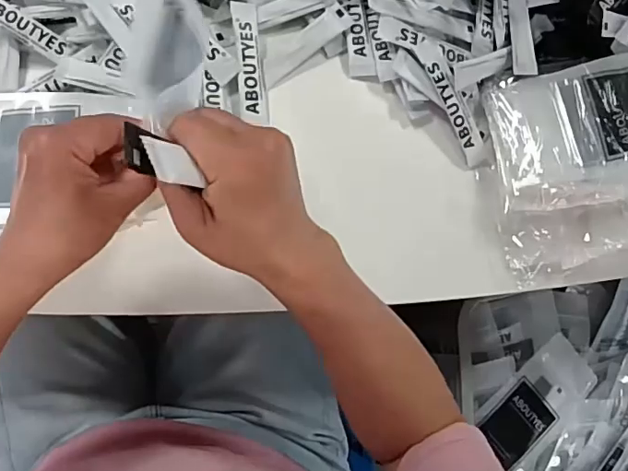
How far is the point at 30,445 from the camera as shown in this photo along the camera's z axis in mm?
491

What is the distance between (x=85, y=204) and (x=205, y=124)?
0.257ft

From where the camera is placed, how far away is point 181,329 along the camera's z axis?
1.974 feet

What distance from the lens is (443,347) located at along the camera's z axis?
2.137 feet

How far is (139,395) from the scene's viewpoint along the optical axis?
22.31 inches

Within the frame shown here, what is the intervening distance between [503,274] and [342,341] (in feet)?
0.783

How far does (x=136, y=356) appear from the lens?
58.7 centimetres

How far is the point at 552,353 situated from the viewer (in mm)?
693

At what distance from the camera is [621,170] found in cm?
48.2

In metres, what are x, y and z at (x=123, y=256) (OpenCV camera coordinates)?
(-0.150, 0.017, 0.430)

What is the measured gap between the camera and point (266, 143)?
299mm

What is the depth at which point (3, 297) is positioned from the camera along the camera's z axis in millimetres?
274

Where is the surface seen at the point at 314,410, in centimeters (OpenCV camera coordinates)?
(0.9, 17.8, 56.9)

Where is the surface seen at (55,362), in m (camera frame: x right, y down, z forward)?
(-0.254, 0.134, 0.521)
